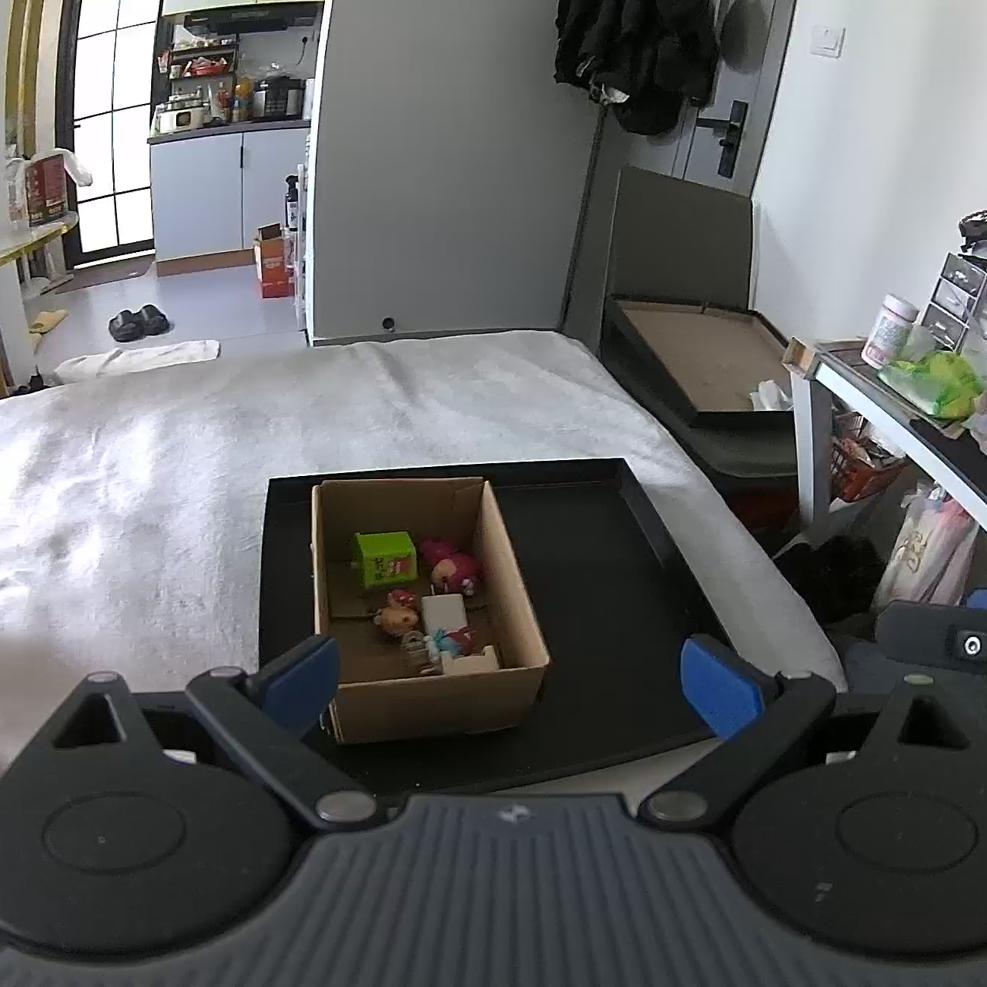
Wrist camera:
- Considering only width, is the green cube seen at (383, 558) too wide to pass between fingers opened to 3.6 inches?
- no
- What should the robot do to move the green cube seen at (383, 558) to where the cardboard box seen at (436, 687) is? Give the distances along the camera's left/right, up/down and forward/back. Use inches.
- right 2.4 inches, down 2.9 inches, back 4.8 inches
